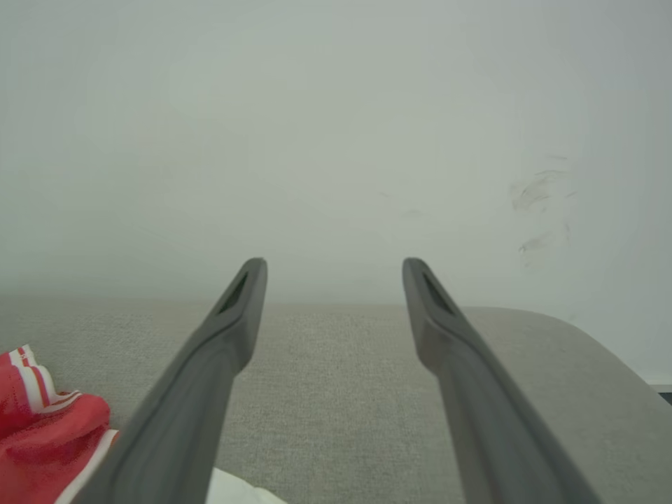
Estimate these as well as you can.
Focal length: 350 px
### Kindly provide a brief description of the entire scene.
Two grey gripper fingers extend over a grey, finely textured surface with a rounded far right corner. Red and white fabric lies at the lower left, while the rest of the visible surface is largely empty. Behind it is a plain pale wall with some faint scuff marks towards the right.

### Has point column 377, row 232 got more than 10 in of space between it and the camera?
Yes

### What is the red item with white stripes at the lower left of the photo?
A piece of fabric, possibly clothing

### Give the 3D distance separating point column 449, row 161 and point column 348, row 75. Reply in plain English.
Just about 7.9 in.

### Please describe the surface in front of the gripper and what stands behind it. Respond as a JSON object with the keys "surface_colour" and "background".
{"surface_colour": "grey", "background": "plain pale wall"}

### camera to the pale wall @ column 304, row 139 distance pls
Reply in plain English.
Looks like 20.4 in.

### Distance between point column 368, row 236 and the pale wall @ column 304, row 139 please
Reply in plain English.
I'd say 7.4 in.

